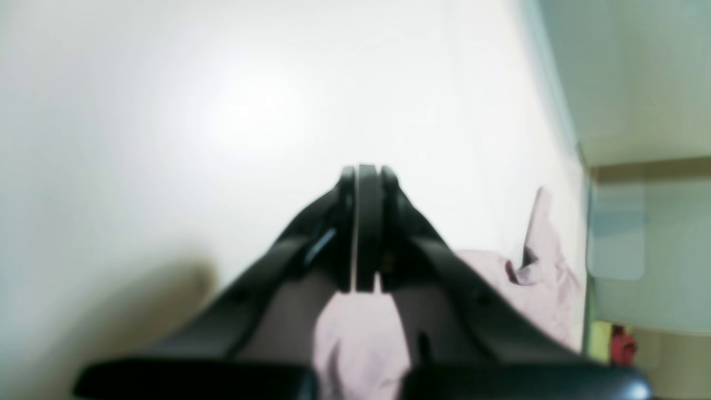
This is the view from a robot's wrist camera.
i need the depth for the spot at pixel (372,100)
a. 54 centimetres b. 26 centimetres c. 12 centimetres d. 113 centimetres
b. 26 centimetres
whats closer to the camera the spot at pixel (615,309) or the spot at pixel (104,117)
a. the spot at pixel (104,117) b. the spot at pixel (615,309)
a. the spot at pixel (104,117)
What's the z-distance of the spot at pixel (632,31) from the camera?
a. 89 centimetres b. 50 centimetres
b. 50 centimetres
Which is nearer in depth, the spot at pixel (517,234) or the spot at pixel (77,171)?
a. the spot at pixel (77,171) b. the spot at pixel (517,234)
a. the spot at pixel (77,171)
What distance separates the spot at pixel (288,126) from the camera?
a. 11 centimetres b. 20 centimetres
b. 20 centimetres
